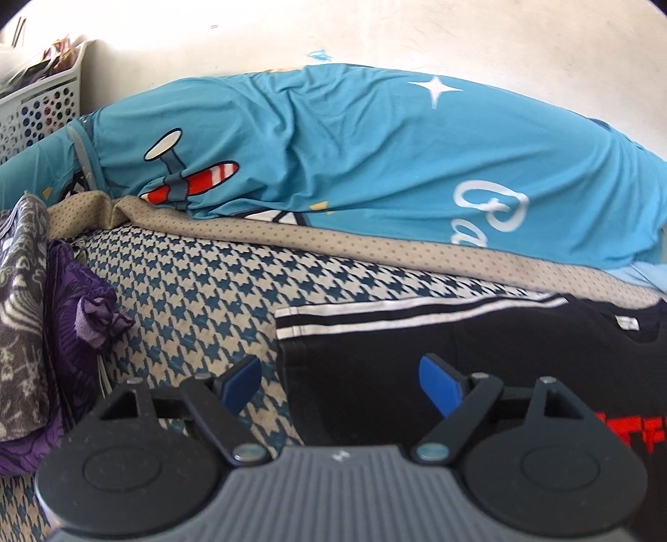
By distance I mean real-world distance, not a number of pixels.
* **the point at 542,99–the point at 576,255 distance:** 7.4 inches
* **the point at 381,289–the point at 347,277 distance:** 1.3 inches
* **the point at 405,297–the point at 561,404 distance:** 7.7 inches
